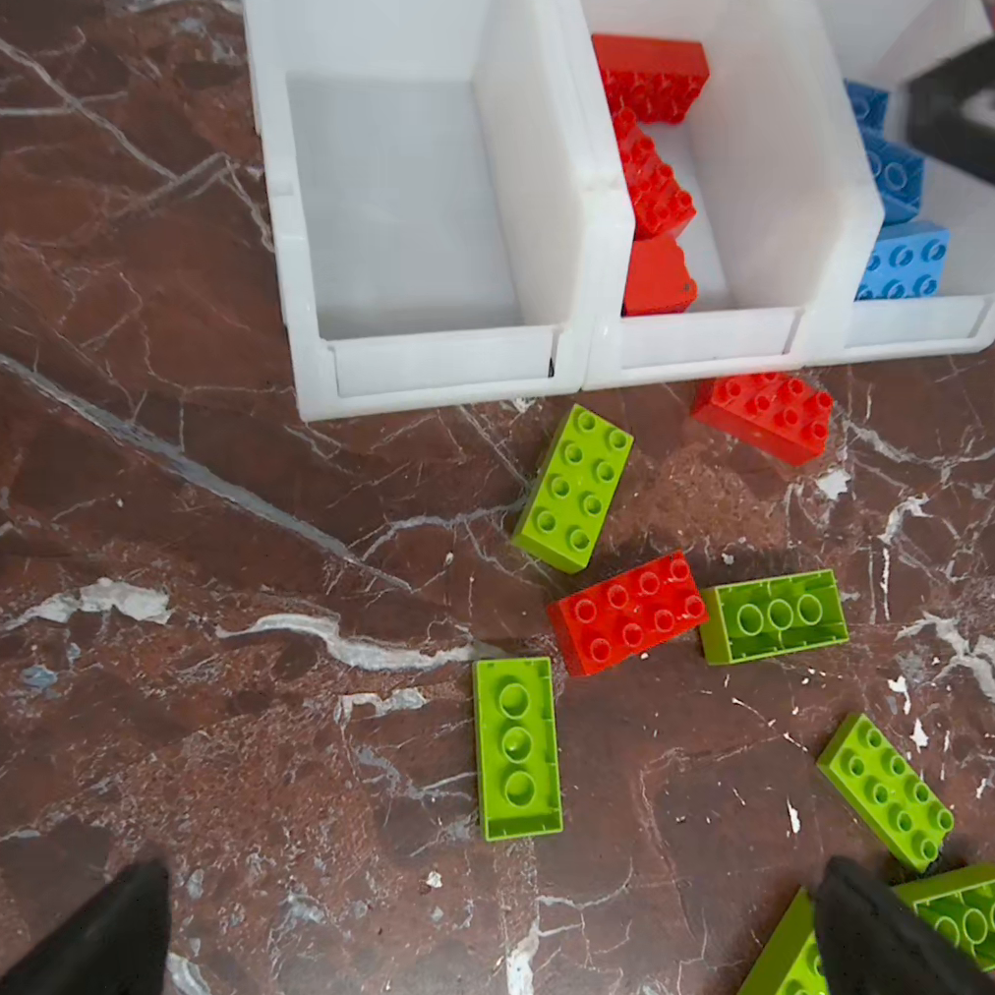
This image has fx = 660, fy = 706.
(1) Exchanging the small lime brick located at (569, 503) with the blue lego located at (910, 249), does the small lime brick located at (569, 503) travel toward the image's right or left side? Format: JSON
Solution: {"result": "right"}
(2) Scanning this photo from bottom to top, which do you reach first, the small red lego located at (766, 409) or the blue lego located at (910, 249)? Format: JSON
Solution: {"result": "the small red lego"}
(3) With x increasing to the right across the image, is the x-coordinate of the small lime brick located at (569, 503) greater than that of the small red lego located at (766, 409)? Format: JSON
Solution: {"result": "no"}
